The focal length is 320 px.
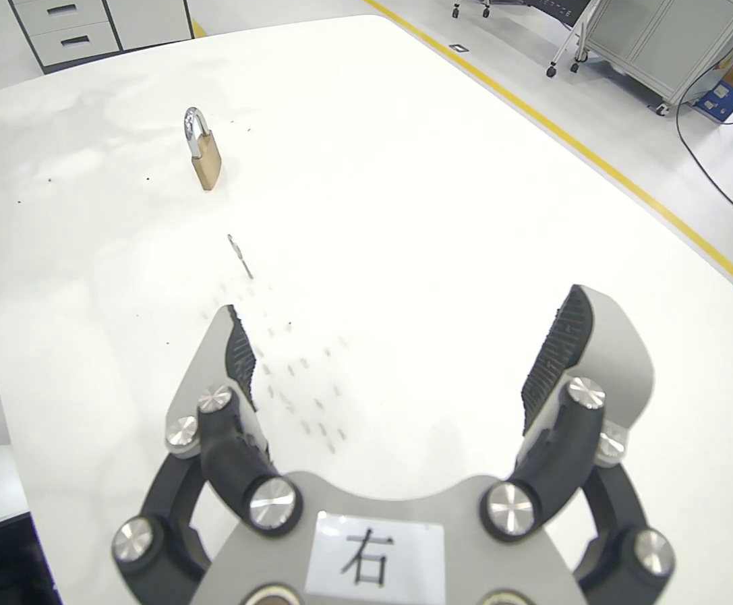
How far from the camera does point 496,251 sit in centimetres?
29.0

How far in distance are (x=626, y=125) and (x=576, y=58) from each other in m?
0.784

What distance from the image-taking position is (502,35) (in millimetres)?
2423

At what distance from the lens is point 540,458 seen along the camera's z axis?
68 millimetres

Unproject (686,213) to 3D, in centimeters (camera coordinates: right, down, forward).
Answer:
(175.0, -48.3, 157.6)

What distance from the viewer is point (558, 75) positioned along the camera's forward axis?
217.6 centimetres

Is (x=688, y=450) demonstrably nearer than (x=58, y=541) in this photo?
No

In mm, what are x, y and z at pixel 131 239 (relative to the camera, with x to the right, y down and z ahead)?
(-193, -52, 260)

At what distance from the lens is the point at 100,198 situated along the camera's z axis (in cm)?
27.8

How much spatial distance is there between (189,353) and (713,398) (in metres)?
0.408

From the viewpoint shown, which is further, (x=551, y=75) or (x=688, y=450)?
(x=551, y=75)

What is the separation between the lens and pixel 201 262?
25.4 cm

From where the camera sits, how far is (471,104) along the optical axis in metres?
0.413

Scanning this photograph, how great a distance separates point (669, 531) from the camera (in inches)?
7.57

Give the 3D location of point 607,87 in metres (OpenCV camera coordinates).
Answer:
(1.853, -1.651, 2.203)

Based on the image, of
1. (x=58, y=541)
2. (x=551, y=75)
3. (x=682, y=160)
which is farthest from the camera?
(x=551, y=75)

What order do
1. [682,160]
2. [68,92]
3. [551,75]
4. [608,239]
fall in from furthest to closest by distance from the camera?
[551,75]
[682,160]
[68,92]
[608,239]

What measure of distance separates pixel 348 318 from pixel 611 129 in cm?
257.2

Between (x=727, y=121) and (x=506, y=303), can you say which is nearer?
(x=506, y=303)

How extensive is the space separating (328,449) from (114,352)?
0.520ft

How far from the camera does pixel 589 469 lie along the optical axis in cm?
6.6

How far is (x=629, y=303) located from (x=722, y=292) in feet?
0.422

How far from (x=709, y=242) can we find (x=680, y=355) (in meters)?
1.985
